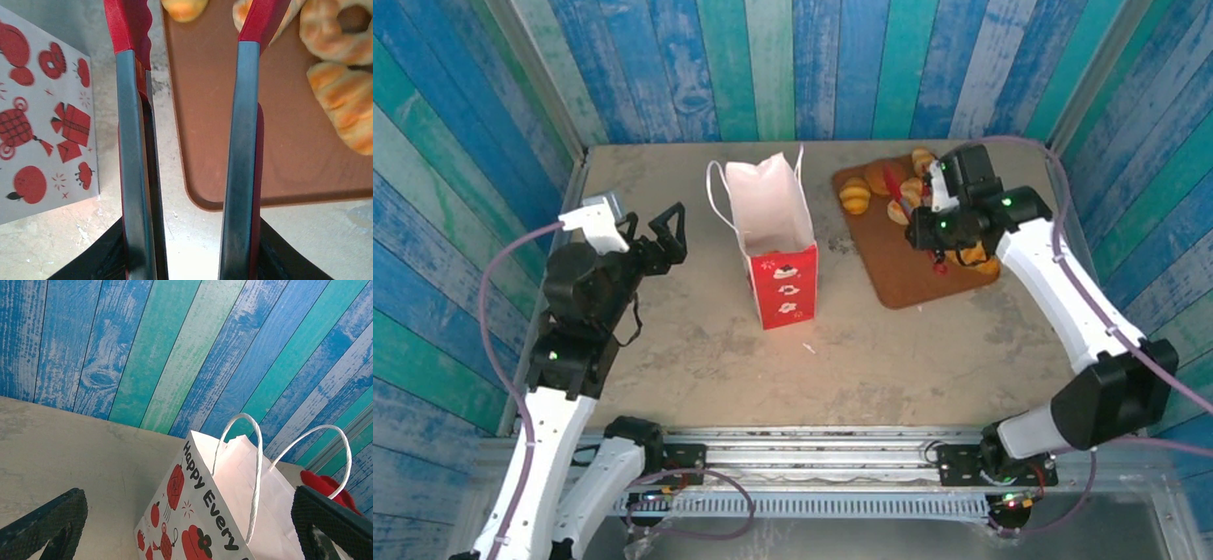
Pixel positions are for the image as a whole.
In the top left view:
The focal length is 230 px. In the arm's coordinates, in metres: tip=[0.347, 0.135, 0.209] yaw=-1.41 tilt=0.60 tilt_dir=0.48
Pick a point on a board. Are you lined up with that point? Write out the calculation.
Board: pixel (280, 146)
Where the gripper would land if lowered vertically: (224, 177)
Error right in the image ≈ 0.066 m
Error up in the image ≈ 0.037 m
Image right, in the arm's axes = (cos(yaw), sin(yaw)) = (cos(-1.41), sin(-1.41)) = (0.160, -0.987)
Image up, in the arm's axes = (-sin(yaw), cos(yaw)) = (0.987, 0.160)
Move = error right × image right + error up × image up = 0.066 × (0.160, -0.987) + 0.037 × (0.987, 0.160) = (0.047, -0.059) m
Goal = tip + move = (0.347, 0.135) + (0.047, -0.059) = (0.394, 0.076) m
Length of the move = √(0.047² + (-0.059)²) = 0.075 m
Lined up (within 0.02 m)? 0.075 ≥ 0.02, so no
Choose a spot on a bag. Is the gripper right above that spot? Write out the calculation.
Bag: pixel (41, 116)
Where the gripper would land if lowered vertically: (224, 177)
Error right in the image ≈ -0.189 m
Error up in the image ≈ 0.071 m
Image right, in the arm's axes = (cos(yaw), sin(yaw)) = (cos(-1.41), sin(-1.41)) = (0.160, -0.987)
Image up, in the arm's axes = (-sin(yaw), cos(yaw)) = (0.987, 0.160)
Move = error right × image right + error up × image up = -0.189 × (0.160, -0.987) + 0.071 × (0.987, 0.160) = (0.040, 0.198) m
Goal = tip + move = (0.347, 0.135) + (0.040, 0.198) = (0.387, 0.333) m
Length of the move = √(0.040² + 0.198²) = 0.202 m
Lined up (within 0.02 m)? 0.202 ≥ 0.02, so no
